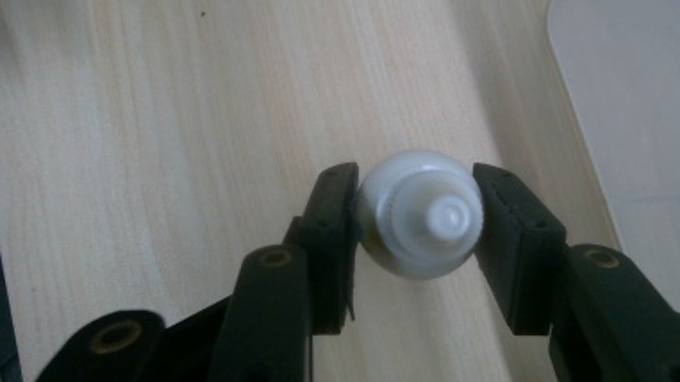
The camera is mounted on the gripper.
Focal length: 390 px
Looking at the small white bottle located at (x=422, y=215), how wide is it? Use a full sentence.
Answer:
The small white bottle located at (x=422, y=215) has a width of 2.7 centimetres.
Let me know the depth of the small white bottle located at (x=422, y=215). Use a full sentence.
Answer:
From where the picture was taken, the small white bottle located at (x=422, y=215) is about 7.7 centimetres away.
